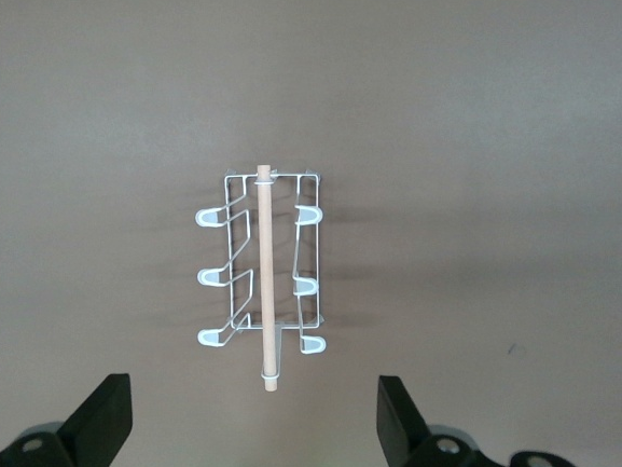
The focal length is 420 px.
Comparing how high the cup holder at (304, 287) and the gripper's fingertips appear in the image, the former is higher.
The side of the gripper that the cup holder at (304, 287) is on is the right.
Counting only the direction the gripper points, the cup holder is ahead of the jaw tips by 30.0 centimeters.
